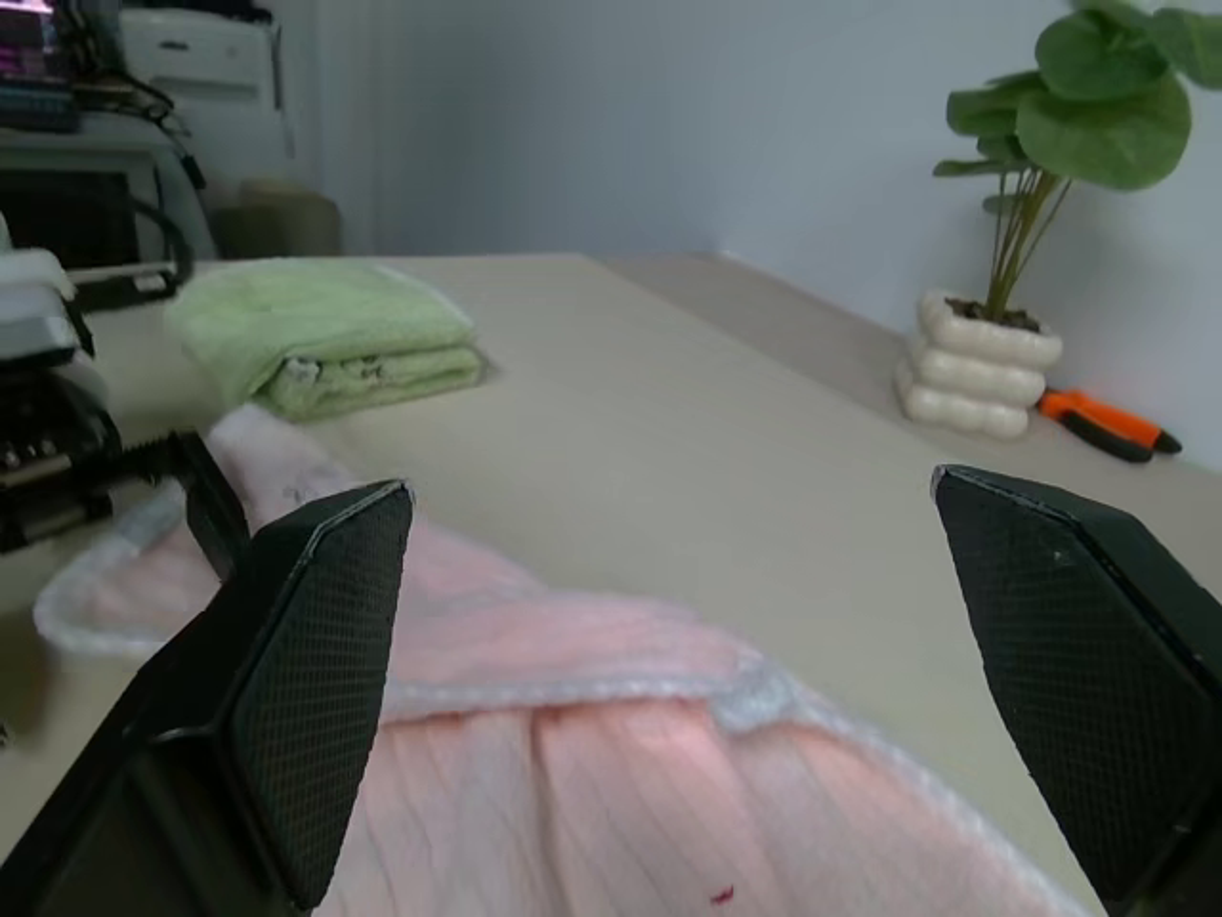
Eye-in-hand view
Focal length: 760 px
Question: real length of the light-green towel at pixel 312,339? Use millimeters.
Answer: ~164 millimeters

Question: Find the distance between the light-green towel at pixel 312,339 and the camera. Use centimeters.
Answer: ~41.6 centimeters

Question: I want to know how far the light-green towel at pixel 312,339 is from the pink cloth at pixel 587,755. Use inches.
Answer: ~11.1 inches

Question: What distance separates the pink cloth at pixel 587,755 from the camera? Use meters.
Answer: ~0.246 meters

